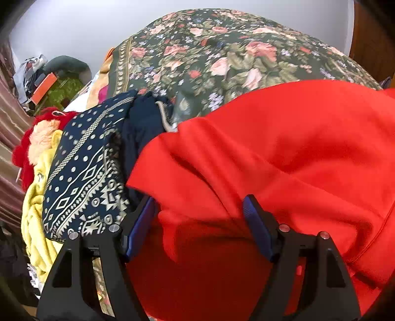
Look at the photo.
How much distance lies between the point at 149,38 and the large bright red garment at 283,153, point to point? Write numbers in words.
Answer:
Fifty-two centimetres
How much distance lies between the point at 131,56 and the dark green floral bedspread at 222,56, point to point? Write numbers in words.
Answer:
Thirty centimetres
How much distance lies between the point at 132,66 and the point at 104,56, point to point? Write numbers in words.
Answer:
One hundred seventeen centimetres
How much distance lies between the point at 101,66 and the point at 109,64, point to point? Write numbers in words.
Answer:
Four centimetres
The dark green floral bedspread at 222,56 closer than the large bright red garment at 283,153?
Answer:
No
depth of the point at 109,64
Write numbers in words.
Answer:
Thirty-four centimetres
